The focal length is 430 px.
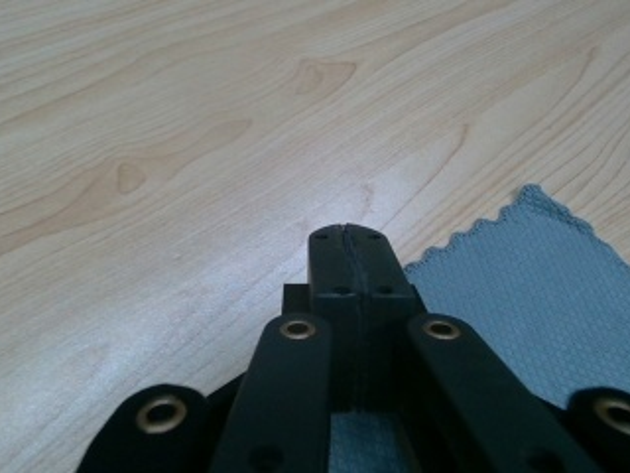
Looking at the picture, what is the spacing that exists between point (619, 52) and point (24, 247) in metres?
0.32

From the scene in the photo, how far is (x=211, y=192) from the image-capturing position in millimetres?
171

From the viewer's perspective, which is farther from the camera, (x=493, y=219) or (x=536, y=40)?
(x=536, y=40)

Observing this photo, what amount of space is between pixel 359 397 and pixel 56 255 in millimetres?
125

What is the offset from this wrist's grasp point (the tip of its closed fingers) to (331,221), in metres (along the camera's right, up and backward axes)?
(0.000, 0.012, -0.059)

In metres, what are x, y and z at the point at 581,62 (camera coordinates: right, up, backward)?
(0.150, 0.099, -0.244)

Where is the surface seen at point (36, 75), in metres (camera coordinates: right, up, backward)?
(-0.128, 0.073, -0.189)

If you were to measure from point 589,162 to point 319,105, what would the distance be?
13.1 centimetres

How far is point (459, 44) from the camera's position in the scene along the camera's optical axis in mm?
240

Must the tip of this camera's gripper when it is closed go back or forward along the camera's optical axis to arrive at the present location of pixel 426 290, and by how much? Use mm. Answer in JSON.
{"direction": "forward", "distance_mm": 49}

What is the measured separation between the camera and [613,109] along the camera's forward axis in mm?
227

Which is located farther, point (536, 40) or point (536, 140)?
point (536, 40)

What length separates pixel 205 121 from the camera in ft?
0.62

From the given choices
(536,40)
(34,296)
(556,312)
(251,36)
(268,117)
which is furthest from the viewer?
(536,40)

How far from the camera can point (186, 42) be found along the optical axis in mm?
212

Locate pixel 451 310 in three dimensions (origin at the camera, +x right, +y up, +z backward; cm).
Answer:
(5.0, -2.7, -15.9)

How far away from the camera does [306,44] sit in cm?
22.3

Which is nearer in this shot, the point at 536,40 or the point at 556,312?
the point at 556,312

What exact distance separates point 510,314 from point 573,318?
25 millimetres

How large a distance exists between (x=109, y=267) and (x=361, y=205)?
0.327ft

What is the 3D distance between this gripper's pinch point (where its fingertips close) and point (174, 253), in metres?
0.07

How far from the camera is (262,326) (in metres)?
0.15

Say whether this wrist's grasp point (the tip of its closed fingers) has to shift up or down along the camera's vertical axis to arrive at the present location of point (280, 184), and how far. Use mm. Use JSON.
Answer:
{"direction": "up", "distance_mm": 28}

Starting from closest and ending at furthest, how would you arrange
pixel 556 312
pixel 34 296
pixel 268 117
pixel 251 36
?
pixel 34 296
pixel 556 312
pixel 268 117
pixel 251 36

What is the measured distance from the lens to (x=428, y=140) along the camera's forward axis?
20.0cm

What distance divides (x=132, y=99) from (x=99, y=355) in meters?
0.12

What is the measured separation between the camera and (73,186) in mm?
164
